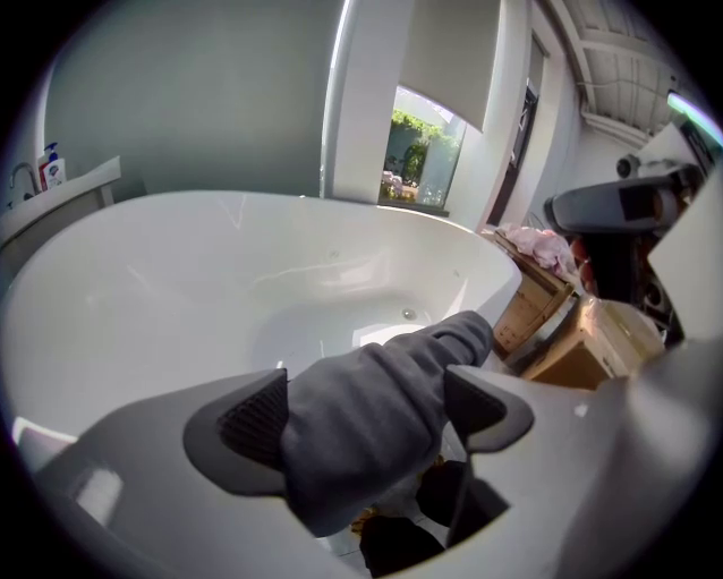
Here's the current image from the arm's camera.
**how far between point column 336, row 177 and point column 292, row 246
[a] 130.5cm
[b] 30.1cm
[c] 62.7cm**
b

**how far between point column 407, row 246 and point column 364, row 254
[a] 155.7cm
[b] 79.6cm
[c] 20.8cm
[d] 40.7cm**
c

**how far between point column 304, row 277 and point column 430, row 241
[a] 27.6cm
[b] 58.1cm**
b

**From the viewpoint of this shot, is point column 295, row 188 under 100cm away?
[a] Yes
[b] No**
a

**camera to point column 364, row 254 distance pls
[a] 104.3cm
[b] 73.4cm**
b

